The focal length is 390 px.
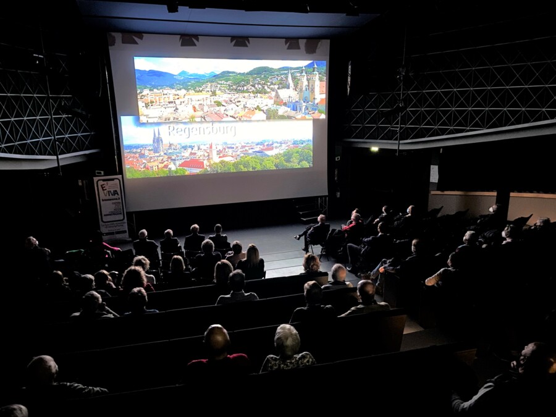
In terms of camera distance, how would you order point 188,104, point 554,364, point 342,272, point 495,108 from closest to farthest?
point 554,364 < point 342,272 < point 495,108 < point 188,104

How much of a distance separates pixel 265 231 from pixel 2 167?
20.2 ft

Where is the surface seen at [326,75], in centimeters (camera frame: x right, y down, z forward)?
(132, -364, 1054)

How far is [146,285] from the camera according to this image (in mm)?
4809

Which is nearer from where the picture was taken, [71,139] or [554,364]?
[554,364]

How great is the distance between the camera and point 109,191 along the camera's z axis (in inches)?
361

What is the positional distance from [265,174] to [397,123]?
371cm

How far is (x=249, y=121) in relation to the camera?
10062 millimetres

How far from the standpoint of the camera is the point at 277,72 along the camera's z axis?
10125 millimetres

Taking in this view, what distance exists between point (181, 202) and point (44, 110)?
3628mm

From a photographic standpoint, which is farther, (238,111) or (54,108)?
(238,111)

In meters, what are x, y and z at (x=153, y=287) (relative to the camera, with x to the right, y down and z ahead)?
(-1.67, 1.06, 5.17)

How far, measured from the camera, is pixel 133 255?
22.0 ft

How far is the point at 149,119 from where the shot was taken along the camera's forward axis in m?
9.31

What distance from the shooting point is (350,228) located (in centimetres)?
775

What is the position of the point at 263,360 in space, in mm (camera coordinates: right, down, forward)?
(-128, 1342, 3410)

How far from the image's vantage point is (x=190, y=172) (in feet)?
32.6

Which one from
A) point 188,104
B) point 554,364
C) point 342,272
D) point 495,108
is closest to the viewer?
point 554,364

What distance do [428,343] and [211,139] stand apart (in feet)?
23.5

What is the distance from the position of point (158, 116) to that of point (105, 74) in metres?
1.44

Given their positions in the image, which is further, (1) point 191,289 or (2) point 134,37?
(2) point 134,37

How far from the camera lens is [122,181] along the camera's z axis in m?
9.27

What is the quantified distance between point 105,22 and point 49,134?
2635 mm
